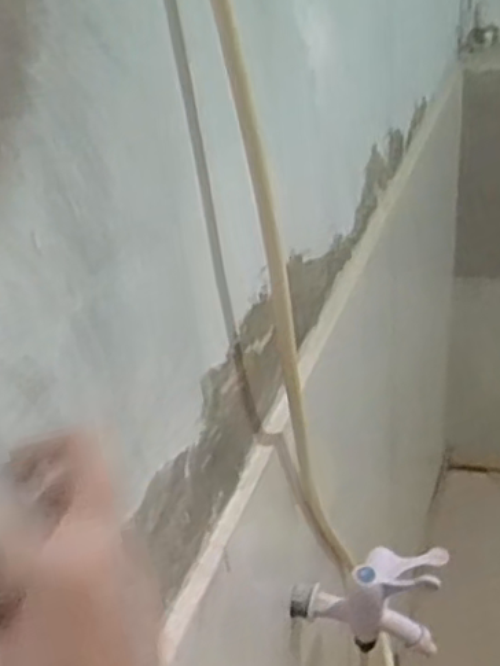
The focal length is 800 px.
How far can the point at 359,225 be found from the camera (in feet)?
3.03

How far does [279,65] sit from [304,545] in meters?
0.47

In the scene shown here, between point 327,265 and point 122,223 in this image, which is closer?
point 122,223

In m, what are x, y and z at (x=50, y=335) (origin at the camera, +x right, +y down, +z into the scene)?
(-0.094, 0.002, 0.385)

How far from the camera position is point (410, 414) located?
1.32m

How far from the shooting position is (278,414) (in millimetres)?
704

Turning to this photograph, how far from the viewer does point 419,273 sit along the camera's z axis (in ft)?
5.90

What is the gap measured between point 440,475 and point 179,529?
135.1 centimetres

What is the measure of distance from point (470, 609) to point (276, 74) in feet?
4.23

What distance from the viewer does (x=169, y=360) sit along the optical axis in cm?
51.2

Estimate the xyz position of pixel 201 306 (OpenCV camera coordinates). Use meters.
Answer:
(-0.033, -0.018, 0.547)

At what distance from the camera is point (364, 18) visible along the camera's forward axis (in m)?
0.82

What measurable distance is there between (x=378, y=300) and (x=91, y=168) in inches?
30.22

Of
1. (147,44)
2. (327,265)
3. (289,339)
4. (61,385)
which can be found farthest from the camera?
(327,265)

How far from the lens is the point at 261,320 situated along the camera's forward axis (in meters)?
0.65

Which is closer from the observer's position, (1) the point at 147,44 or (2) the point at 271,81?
(1) the point at 147,44

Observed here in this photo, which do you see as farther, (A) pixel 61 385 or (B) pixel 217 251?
(B) pixel 217 251

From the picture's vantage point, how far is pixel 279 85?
670 millimetres

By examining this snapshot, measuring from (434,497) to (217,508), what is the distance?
1.27m

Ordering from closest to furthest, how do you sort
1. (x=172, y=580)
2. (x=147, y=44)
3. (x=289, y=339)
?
(x=147, y=44) → (x=172, y=580) → (x=289, y=339)

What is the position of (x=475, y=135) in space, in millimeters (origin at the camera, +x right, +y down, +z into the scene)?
(444, -389, 1555)

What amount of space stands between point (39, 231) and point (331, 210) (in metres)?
0.49

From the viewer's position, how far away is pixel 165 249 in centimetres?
48.5
